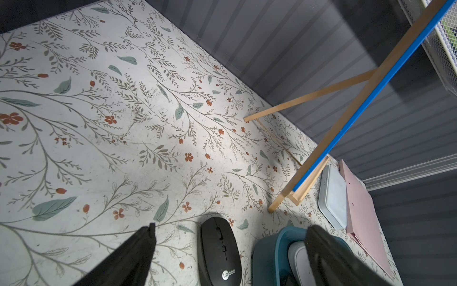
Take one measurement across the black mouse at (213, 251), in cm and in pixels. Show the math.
Actual size ≈ 6.0 cm
Edges: (197, 252), (238, 250)
Size in pixels = √((238 - 197)² + (252 - 250)²) = 41 px
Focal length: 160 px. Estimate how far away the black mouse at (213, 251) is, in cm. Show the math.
Depth = focal length × actual size / size in pixels = 160 × 6.0 / 41 = 23.4 cm
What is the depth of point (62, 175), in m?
0.18
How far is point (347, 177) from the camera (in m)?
0.62
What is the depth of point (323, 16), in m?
0.40
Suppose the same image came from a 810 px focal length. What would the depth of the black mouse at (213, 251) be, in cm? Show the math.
Depth = focal length × actual size / size in pixels = 810 × 6.0 / 41 = 118.5 cm
